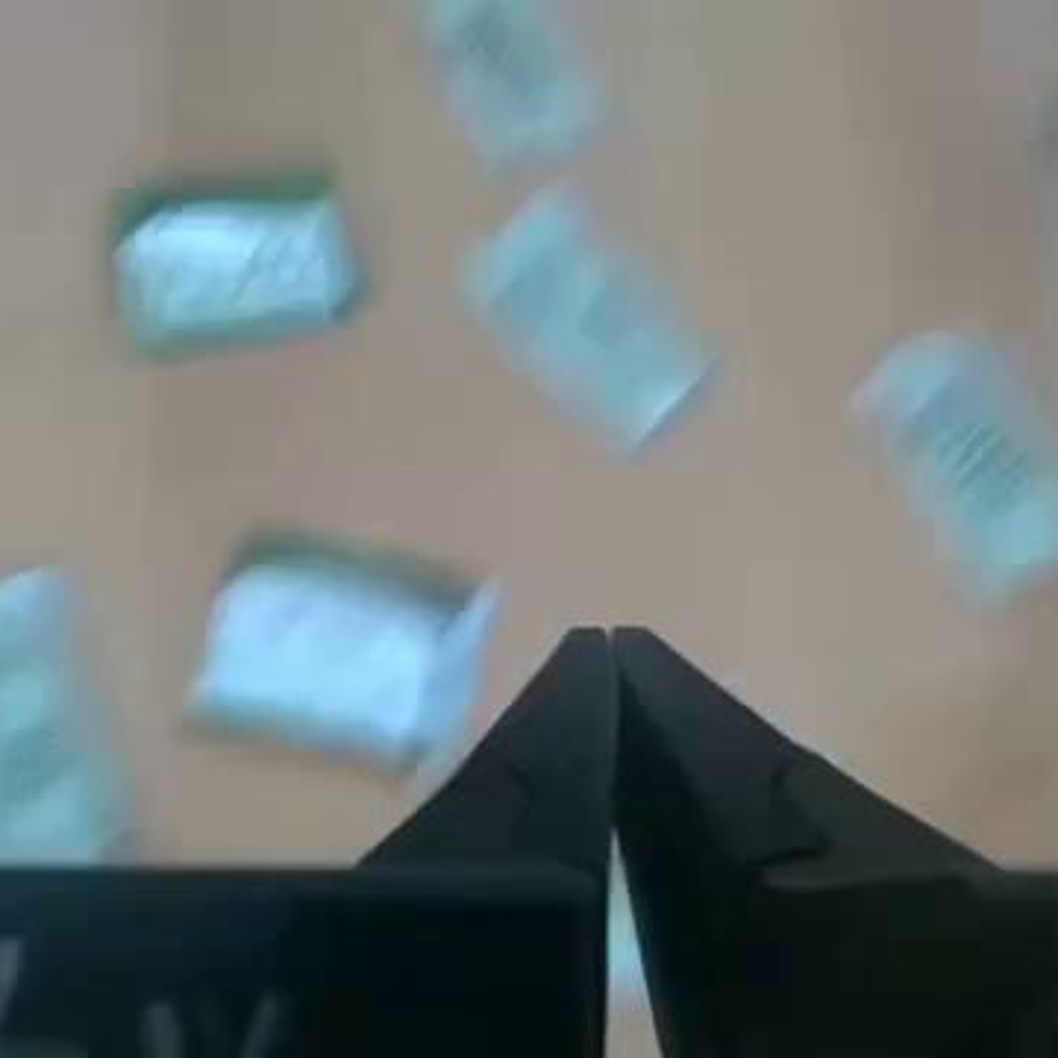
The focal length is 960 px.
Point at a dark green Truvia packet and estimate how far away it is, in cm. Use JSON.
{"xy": [233, 260], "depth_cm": 21.5}
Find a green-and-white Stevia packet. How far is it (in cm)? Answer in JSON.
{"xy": [345, 642], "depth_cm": 19.2}
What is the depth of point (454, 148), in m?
0.238
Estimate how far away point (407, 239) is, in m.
0.228
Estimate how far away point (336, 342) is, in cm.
21.6
